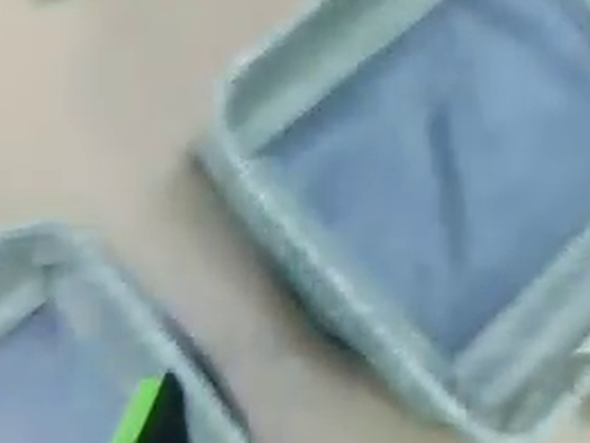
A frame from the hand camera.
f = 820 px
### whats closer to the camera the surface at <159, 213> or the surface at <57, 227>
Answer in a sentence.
The surface at <159, 213> and the surface at <57, 227> differ in depth, and the closer of them is the surface at <57, 227>.

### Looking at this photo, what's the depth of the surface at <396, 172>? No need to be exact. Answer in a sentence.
Along the camera's viewing axis, the surface at <396, 172> is 46 centimeters out.

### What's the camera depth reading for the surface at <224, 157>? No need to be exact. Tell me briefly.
The depth at the surface at <224, 157> is 36 centimeters.

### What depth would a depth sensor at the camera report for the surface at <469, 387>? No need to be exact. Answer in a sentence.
In camera coordinates, the surface at <469, 387> has a depth of 44 centimeters.

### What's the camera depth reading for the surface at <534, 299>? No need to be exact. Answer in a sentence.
From the viewpoint of this photo, the surface at <534, 299> is 45 centimeters away.

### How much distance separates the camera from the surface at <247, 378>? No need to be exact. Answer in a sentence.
Measured from the camera, the surface at <247, 378> is 44 centimeters away.

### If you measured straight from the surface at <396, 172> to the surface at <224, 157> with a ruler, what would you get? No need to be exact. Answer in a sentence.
The direct distance between the surface at <396, 172> and the surface at <224, 157> works out to 13 centimeters.

